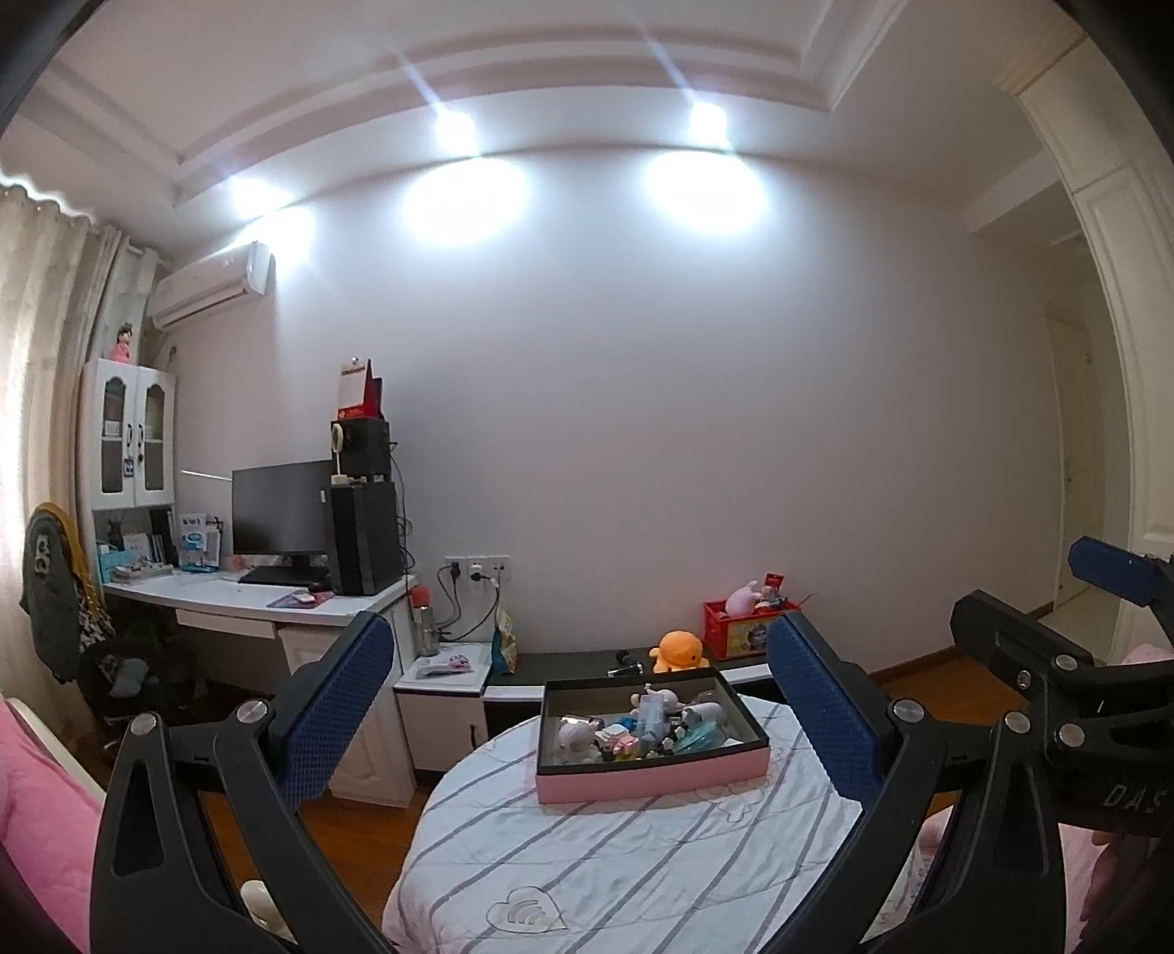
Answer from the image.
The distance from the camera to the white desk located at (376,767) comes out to forty-five inches.
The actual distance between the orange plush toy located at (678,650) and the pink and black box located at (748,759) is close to thirty-eight inches.
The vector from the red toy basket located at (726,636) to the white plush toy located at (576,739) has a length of forty-four inches.
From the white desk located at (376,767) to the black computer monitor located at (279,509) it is forty inches.
